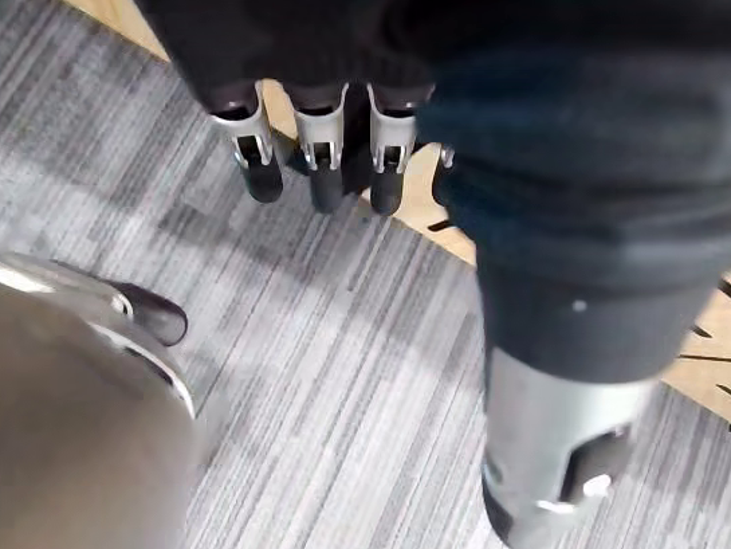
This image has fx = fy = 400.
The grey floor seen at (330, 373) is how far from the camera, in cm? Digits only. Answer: 61.1
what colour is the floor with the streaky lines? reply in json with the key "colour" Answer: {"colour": "grey"}
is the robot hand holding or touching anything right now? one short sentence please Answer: it doesn't look like the hand is holding anything.
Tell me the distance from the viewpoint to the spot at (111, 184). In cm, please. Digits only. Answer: 55.0
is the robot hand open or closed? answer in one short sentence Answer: the hand looks open, with its fingers extended.
